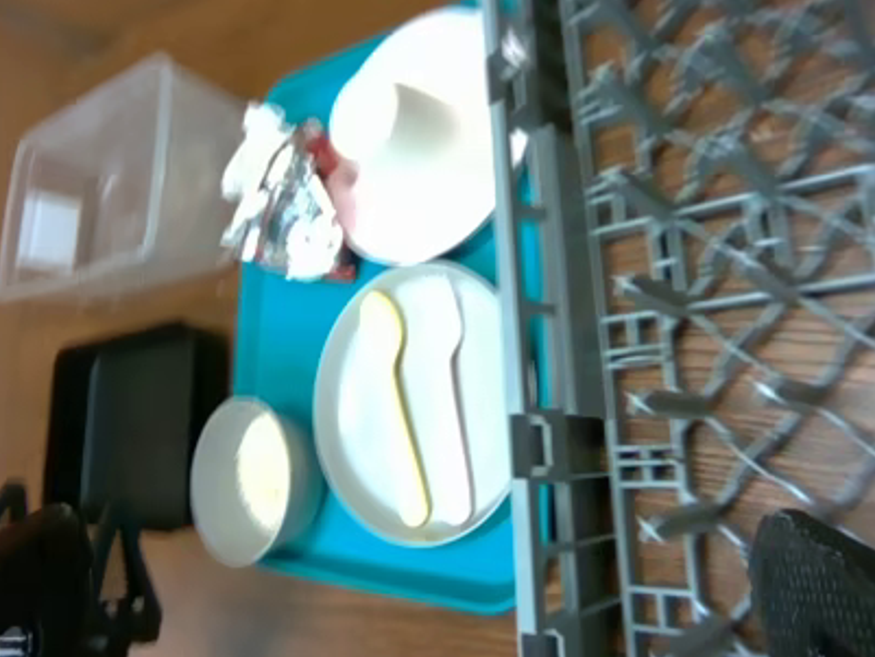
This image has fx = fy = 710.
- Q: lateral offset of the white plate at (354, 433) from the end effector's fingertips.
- About 0.050 m to the left.
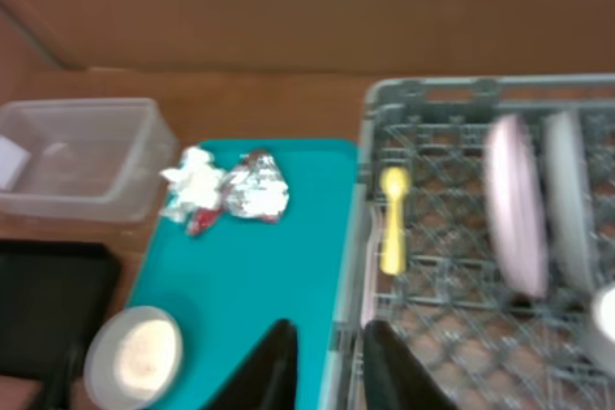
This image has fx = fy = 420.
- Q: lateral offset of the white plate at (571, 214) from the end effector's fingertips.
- About 0.198 m to the right.
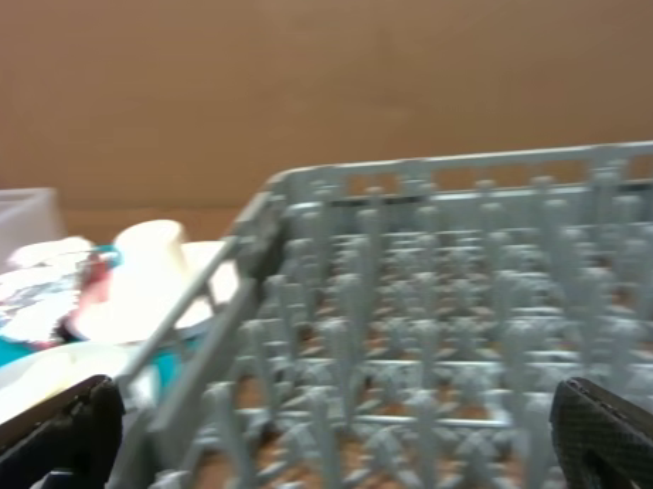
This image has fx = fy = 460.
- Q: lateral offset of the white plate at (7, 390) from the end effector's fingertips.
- About 0.275 m to the left.
